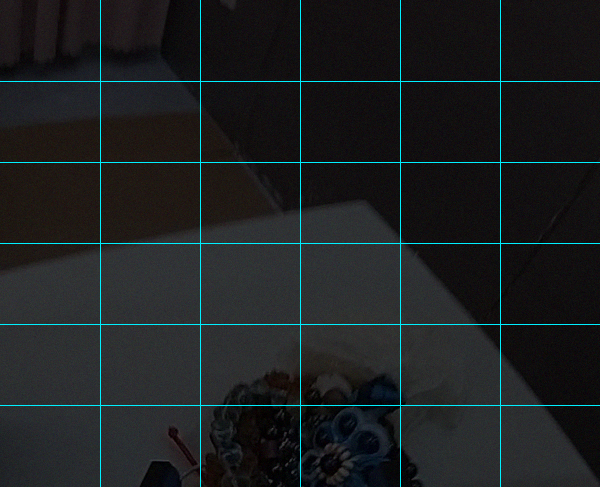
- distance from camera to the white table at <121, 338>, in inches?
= 8.6
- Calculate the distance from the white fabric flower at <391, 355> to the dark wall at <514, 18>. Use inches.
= 21.8
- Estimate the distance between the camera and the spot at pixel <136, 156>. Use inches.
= 43.8
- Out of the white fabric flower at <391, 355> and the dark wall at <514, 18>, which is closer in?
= white fabric flower
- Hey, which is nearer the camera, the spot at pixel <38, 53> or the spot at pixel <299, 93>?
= spot at pixel <299, 93>
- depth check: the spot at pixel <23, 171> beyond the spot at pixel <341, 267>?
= yep
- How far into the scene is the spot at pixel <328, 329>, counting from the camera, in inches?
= 9.7
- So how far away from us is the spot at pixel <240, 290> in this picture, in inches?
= 10.3
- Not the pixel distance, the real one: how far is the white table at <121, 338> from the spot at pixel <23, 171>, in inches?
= 36.6
